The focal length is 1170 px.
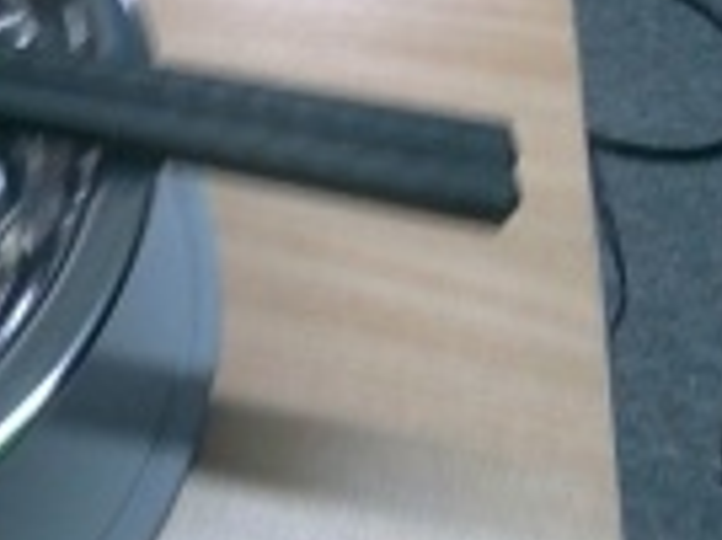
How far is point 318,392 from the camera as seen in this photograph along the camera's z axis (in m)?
0.18

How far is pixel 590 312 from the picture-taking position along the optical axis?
198 mm

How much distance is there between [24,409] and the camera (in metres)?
0.11

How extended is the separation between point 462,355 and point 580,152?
51 millimetres

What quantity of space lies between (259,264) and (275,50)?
0.156ft

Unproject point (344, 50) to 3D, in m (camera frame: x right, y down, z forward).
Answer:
(-0.004, -0.041, 0.218)

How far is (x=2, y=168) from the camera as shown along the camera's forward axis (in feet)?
0.51

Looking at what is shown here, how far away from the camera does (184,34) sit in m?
0.21

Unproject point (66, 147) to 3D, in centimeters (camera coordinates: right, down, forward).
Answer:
(-3.5, -1.4, 13.3)

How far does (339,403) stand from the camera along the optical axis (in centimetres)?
17.8

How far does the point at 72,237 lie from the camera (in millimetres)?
124

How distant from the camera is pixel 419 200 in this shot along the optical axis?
0.13m

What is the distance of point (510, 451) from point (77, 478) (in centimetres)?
6.4

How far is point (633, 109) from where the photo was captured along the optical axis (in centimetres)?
115.1

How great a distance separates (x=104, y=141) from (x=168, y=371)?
0.167 feet

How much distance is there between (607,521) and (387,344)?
3.9 centimetres

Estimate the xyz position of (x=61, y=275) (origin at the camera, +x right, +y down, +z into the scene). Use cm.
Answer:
(-3.2, 0.1, 12.1)
